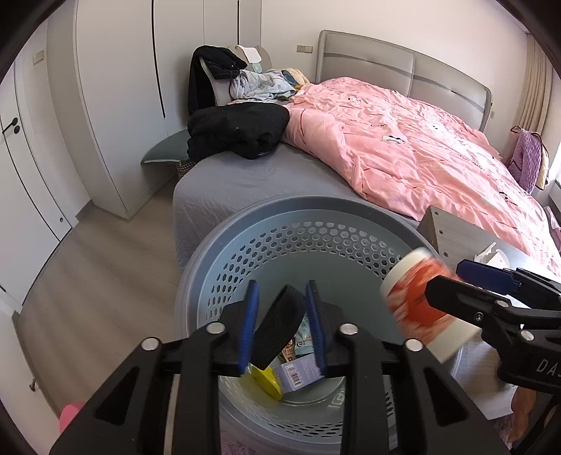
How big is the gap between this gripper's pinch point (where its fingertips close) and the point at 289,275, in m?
0.188

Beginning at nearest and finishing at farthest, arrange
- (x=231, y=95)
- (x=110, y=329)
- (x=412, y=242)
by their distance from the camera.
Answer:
(x=412, y=242)
(x=110, y=329)
(x=231, y=95)

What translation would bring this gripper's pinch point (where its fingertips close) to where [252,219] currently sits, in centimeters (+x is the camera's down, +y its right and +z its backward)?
(-5.5, -3.0, -9.4)

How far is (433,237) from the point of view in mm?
250

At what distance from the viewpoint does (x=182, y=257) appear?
0.645m

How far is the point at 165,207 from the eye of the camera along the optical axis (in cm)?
117.3

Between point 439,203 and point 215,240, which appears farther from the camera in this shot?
point 439,203

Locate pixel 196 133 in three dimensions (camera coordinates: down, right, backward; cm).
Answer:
(-35.4, -28.5, -62.1)

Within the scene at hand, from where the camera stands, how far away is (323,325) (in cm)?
8.0

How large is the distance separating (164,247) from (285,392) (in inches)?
38.00

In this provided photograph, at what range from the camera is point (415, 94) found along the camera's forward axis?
55.85 inches

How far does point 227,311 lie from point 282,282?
234mm

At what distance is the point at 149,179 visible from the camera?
1.164m

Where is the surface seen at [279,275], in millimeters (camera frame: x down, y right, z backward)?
(53, -3, -309)

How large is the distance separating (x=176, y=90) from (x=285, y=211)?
4.676 ft

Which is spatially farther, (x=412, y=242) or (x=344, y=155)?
(x=344, y=155)

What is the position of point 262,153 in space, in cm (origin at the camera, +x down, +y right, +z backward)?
(-24.9, -5.6, -58.9)

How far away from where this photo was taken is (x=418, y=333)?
0.347ft

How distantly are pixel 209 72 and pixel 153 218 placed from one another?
3.181 feet

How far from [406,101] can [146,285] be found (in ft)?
7.481

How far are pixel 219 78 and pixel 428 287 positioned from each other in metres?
1.496

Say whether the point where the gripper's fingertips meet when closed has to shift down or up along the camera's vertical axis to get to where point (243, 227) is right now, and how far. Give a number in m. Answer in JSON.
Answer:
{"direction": "up", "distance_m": 0.047}

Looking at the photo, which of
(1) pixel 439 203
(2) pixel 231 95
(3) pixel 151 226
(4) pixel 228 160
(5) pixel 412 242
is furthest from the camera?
(2) pixel 231 95

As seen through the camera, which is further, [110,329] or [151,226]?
[151,226]

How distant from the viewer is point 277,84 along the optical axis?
1157 mm

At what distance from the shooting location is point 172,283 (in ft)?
2.835

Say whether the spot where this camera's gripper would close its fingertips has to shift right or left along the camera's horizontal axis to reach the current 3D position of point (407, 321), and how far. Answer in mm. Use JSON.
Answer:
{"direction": "right", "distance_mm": 82}
